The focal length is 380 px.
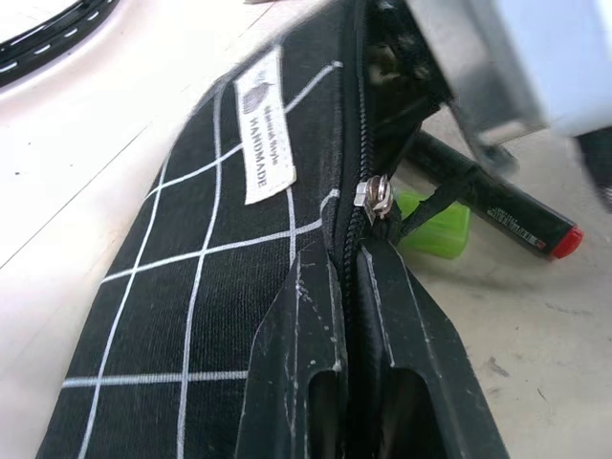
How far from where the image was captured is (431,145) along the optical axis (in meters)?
0.192

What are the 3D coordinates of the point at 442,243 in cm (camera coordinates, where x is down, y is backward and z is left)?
(0.5, -15.9, -5.7)

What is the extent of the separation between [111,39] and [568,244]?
0.353 meters

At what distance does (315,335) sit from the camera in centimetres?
6.1

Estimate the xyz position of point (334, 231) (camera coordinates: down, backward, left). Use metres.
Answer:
(0.000, -0.085, -0.006)

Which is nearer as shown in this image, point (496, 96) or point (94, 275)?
point (496, 96)

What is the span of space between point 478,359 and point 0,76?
0.328 meters

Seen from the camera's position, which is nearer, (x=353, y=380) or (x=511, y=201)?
(x=353, y=380)

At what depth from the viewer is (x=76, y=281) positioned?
17.0 centimetres

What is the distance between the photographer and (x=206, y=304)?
11.7 cm

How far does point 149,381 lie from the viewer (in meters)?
0.118

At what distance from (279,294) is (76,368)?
0.116m

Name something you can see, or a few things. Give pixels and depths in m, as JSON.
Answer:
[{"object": "zip slider", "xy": [375, 200], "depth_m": 0.086}, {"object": "white label", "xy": [265, 125], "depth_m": 0.135}]

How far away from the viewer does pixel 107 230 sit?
0.188 m

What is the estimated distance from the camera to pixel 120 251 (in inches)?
6.78

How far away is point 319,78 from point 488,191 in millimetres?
100

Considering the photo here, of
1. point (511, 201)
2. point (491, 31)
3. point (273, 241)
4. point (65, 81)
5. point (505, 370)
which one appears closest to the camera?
point (491, 31)

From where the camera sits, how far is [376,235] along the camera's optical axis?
0.084 meters
